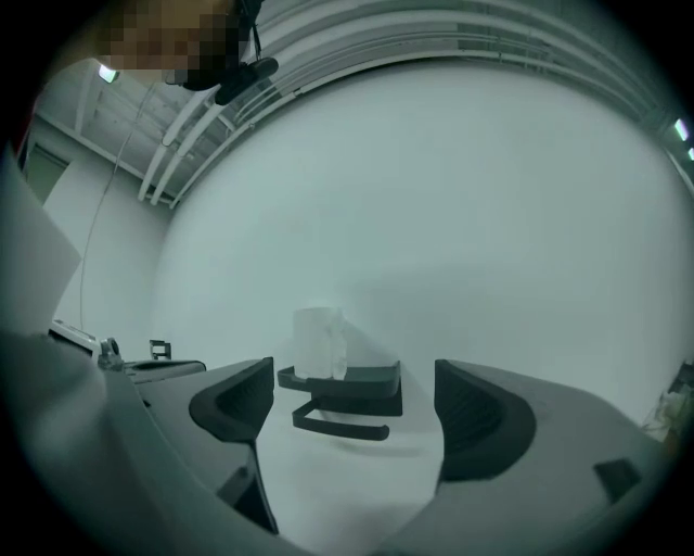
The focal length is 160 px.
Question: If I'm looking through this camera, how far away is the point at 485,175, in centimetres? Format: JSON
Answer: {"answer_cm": 26.5}

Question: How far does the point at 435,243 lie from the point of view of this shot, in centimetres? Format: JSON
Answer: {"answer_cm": 27.4}

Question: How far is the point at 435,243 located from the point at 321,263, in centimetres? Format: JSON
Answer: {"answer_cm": 22.9}

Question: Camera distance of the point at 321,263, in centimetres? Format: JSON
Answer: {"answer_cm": 34.5}

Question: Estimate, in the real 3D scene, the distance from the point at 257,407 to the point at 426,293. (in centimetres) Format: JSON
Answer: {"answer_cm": 26.8}

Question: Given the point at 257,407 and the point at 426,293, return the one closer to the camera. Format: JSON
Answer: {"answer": "point at 257,407"}

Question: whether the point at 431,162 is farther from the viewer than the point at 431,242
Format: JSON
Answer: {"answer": true}

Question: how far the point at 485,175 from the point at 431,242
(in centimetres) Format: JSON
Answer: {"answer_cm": 22.5}

